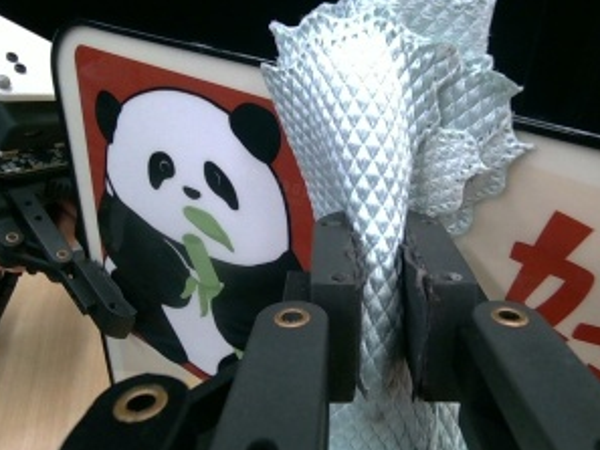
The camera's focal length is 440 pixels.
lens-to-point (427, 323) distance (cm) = 7.3
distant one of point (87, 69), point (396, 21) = point (87, 69)
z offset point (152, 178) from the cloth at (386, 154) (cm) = 9.3
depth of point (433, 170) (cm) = 9.1
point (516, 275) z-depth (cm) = 10.6
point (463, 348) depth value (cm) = 7.1
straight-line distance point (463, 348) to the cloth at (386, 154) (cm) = 4.0
